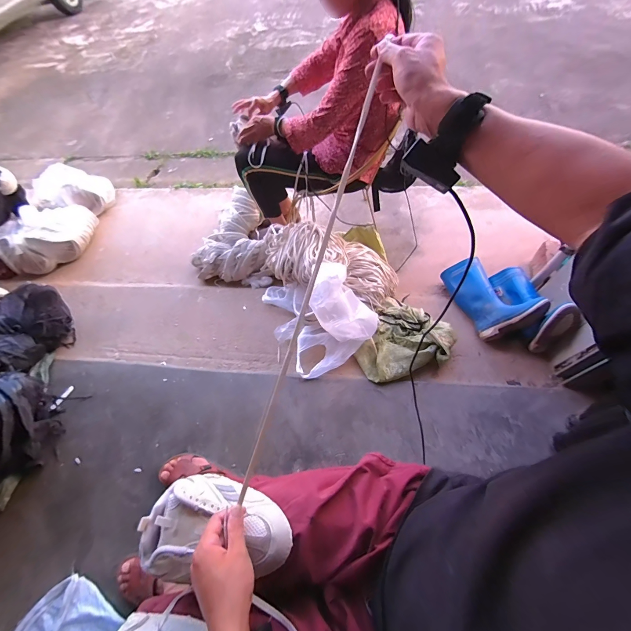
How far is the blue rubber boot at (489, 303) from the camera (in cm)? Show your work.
Endpoints: (466, 259), (516, 330)
Physical size: about 31.5 cm
Apparent size = sqrt((516 - 466)^2 + (330 - 259)^2) = 87 px
Focal length: about 300 px
Depth = focal length * physical size / apparent size = 300 * 31.5 / 87 = 108.6 cm
